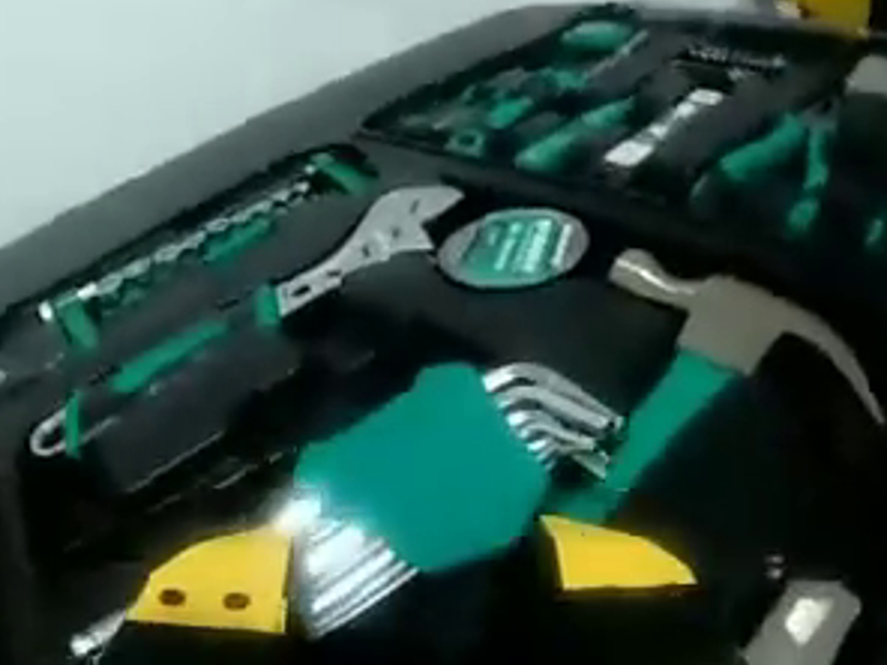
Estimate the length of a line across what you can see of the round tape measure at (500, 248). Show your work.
Actual span ≈ 5.5 cm
Opposite edges: (439, 248), (585, 248)
Span in pixels = 585 − 439 = 146 px
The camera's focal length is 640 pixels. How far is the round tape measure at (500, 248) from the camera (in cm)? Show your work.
Depth = focal length × actual span ÷ span in pixels = 640 × 5.5 ÷ 146 = 24.1 cm
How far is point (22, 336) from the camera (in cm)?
26.5
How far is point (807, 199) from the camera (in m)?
0.212
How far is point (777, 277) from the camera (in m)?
0.179
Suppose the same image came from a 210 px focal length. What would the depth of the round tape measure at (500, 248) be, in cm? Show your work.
Depth = focal length × actual span ÷ span in pixels = 210 × 5.5 ÷ 146 = 7.9 cm
